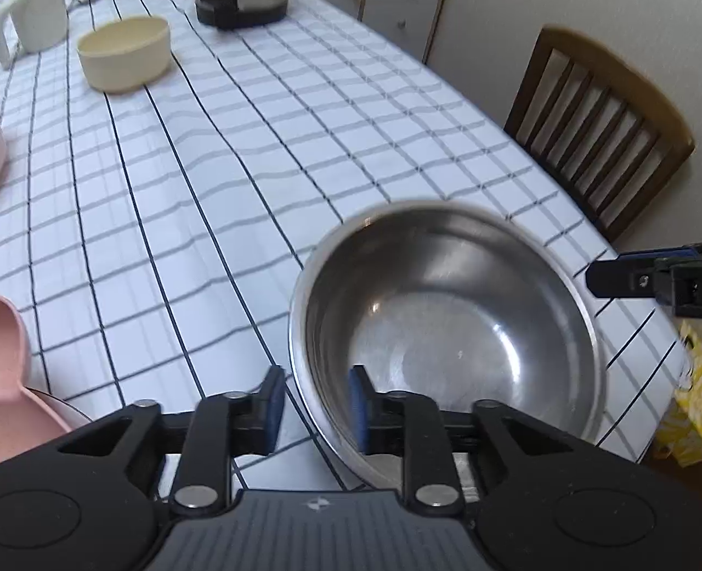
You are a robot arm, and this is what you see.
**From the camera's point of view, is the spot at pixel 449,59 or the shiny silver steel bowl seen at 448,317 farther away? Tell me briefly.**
Farther: the spot at pixel 449,59

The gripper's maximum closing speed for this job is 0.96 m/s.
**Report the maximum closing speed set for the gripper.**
The maximum closing speed is 0.96 m/s.

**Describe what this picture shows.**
A black robot gripper is positioned over a table with a checked cloth, a shiny metal bowl and a few other items, with a wooden chair beside it.

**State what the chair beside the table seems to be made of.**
The chair seems to be made of wood.

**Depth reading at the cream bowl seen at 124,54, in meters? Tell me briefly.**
Depth: 0.317m.

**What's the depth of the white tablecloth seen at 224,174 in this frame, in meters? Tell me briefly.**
Around 0.305m.

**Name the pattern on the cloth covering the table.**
Dark grid lines on white

